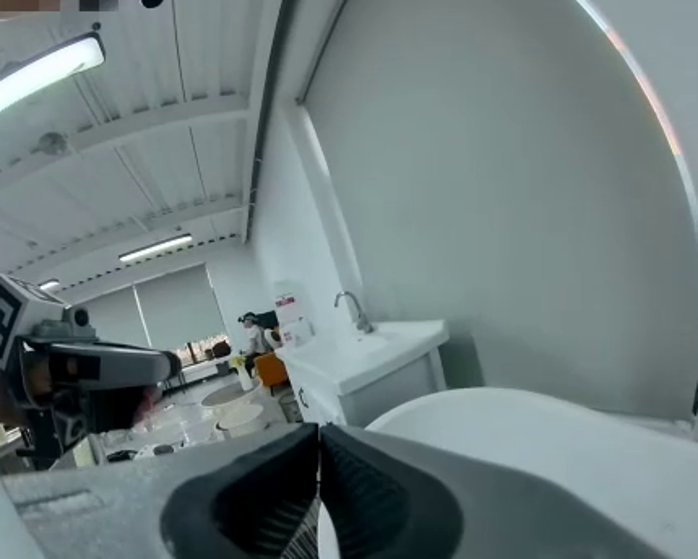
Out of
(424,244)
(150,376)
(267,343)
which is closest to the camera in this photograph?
(150,376)

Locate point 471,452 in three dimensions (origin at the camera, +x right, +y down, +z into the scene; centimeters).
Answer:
(36.1, 47.1, 57.1)

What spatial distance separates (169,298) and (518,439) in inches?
239.37

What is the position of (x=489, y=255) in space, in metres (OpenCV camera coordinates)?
(0.527, -0.094, 0.883)

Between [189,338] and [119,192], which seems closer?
[119,192]

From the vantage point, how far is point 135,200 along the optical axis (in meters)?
2.46

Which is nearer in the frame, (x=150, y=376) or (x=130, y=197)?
(x=150, y=376)

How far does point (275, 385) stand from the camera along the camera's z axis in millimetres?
3101

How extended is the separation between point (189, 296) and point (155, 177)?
3290 mm

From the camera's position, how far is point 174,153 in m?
2.12

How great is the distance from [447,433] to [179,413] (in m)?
3.98

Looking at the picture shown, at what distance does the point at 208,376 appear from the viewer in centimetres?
474.8

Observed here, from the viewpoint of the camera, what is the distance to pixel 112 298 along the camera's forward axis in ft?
13.12

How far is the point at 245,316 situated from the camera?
356.1cm

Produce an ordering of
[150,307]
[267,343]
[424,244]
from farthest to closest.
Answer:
[150,307]
[267,343]
[424,244]

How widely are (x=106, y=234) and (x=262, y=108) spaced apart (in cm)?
304.5

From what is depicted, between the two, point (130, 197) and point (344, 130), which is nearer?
point (344, 130)

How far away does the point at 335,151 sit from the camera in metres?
1.60

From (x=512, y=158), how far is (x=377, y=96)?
767mm

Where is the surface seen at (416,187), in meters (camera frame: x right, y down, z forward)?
(0.313, -0.421, 1.109)

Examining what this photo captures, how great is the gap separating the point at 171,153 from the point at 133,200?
101.4 cm

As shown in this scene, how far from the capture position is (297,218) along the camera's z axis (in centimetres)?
210.6

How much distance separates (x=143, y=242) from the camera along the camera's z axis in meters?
3.43
